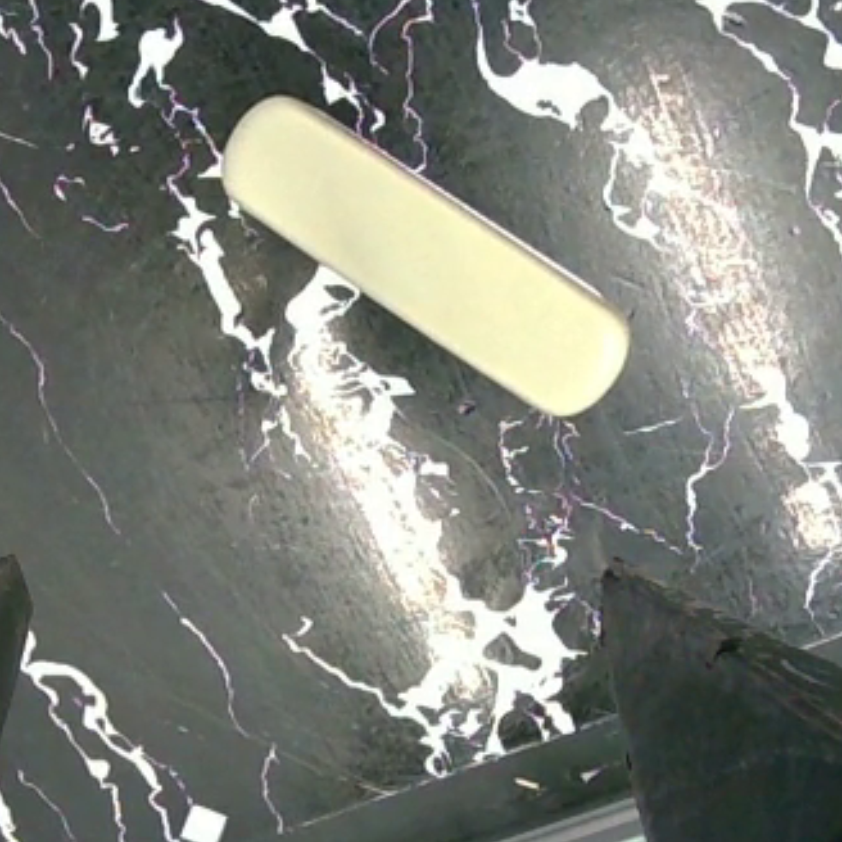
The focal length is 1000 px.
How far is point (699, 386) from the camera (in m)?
0.274
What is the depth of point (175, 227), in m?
0.276
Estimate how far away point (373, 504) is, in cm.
29.2
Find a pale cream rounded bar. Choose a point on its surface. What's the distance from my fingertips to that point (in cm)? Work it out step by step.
Where the fingertips would meet: at (306, 586), depth: about 14.9 cm
Pale cream rounded bar: at (437, 265), depth: about 22.4 cm
Forward = object depth - fingertip depth = 22.4 - 14.9 = 7.5 cm
Right of the fingertips: about 2.8 cm
Down from the fingertips: about -6.2 cm
Distance = sqrt(forward^2 + right^2 + down^2) = sqrt(7.5^2 + 2.8^2 + (-6.2)^2) = 10.1 cm
